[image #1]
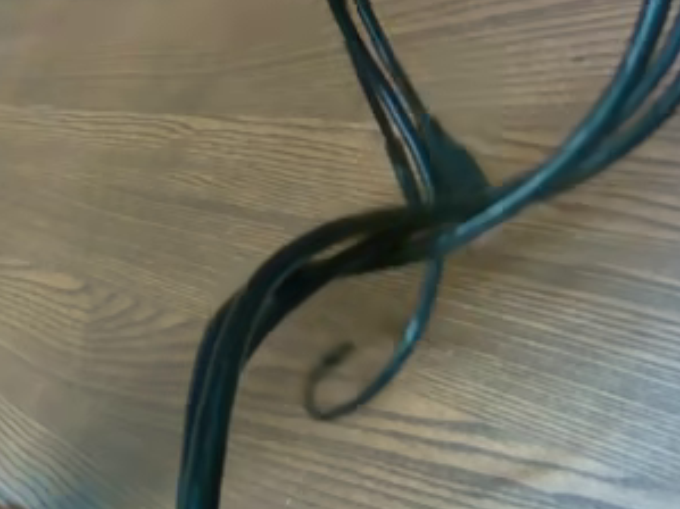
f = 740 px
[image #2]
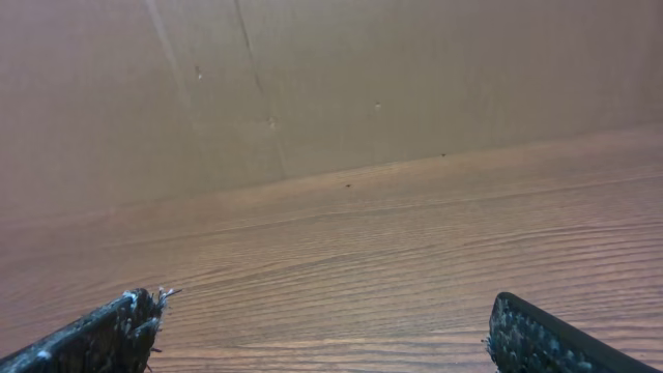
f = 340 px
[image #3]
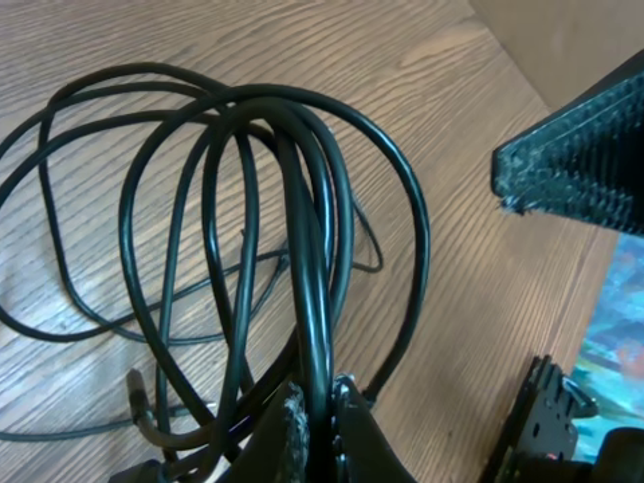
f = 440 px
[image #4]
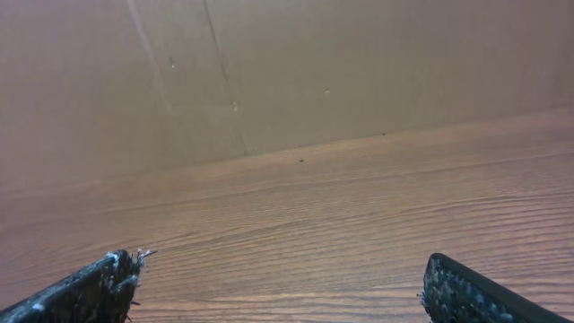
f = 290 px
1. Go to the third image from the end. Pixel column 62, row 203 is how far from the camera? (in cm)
73 cm
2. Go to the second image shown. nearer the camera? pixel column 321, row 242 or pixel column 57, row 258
pixel column 321, row 242
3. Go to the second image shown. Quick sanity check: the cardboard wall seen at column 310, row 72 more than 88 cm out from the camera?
no
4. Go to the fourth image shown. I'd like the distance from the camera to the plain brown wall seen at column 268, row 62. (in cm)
56 cm
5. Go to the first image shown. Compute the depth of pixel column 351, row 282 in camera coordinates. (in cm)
46 cm
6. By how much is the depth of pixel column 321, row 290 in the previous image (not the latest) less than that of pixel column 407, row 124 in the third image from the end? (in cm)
50 cm
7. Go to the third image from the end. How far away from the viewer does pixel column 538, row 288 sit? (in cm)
31 cm
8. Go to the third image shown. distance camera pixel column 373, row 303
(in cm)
41 cm
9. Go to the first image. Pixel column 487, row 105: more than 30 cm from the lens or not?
yes
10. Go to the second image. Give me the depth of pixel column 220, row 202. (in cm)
63 cm
